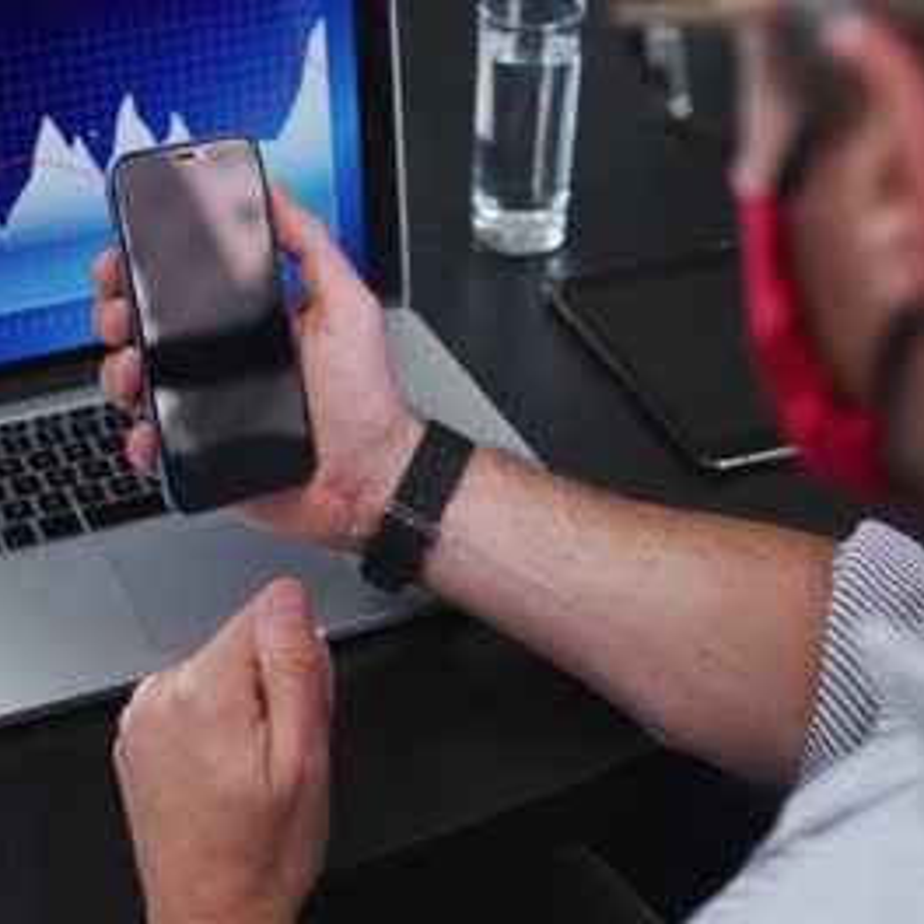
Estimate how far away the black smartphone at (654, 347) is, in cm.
109.7
